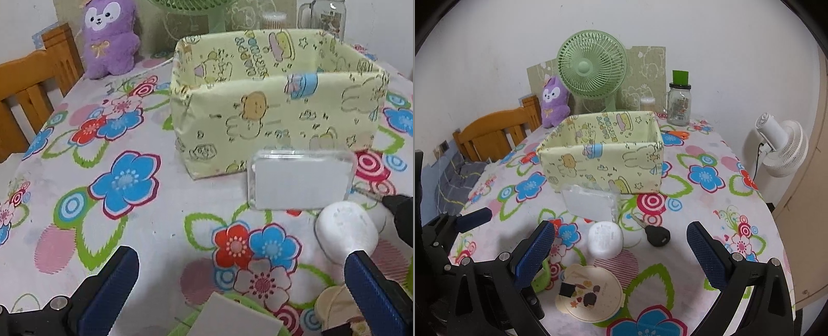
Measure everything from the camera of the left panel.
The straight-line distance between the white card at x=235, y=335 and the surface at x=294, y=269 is 0.076 m.
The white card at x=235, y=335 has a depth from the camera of 0.118 m.
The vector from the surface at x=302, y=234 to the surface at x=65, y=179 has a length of 0.278 m.
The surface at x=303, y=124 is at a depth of 0.212 m.
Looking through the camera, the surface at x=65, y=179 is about 0.293 m away.
